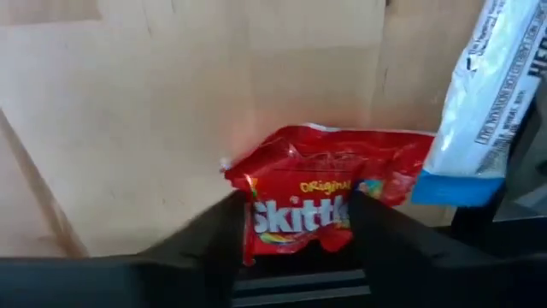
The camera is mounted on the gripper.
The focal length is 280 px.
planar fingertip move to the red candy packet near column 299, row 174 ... 2 millimetres left and 17 millimetres up
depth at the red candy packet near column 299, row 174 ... 96 millimetres
